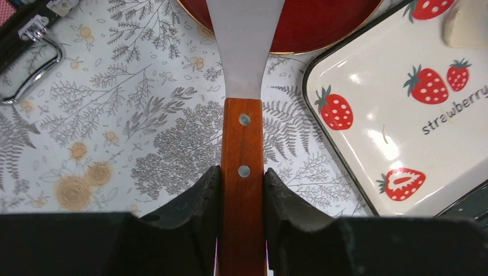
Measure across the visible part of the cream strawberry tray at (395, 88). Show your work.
True size: about 27.0 cm
Opposite edges: (364, 27), (470, 191)
Apparent size = sqrt((470 - 364)^2 + (191 - 27)^2) = 195 px
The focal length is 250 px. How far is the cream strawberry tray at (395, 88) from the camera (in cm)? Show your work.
Depth = focal length * true size / apparent size = 250 * 27.0 / 195 = 34.6 cm
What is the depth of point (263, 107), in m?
0.322
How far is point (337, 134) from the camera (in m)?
0.327
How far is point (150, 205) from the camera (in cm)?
32.1
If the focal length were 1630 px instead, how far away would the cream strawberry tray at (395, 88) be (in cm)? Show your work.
Depth = focal length * true size / apparent size = 1630 * 27.0 / 195 = 225.7 cm
